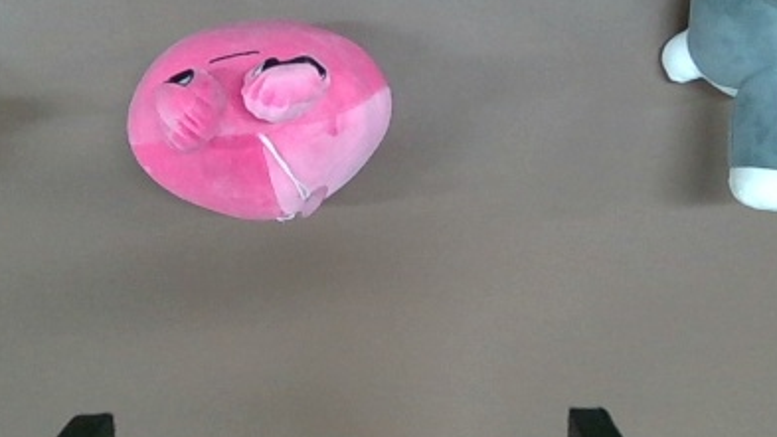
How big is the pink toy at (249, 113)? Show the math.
True size ≈ 16.5 cm
Edge pixels: (144, 78), (371, 154)
Size in the image = √((371 − 144)² + (154 − 78)²) = 239 px
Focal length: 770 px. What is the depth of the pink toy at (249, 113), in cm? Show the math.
Distance from the camera = focal length × true size / size in the image = 770 × 16.5 / 239 = 53.2 cm
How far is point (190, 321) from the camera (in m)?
0.674
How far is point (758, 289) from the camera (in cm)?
65.9
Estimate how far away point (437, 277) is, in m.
0.663
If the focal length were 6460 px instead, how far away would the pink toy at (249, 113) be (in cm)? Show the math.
Distance from the camera = focal length × true size / size in the image = 6460 × 16.5 / 239 = 446.0 cm
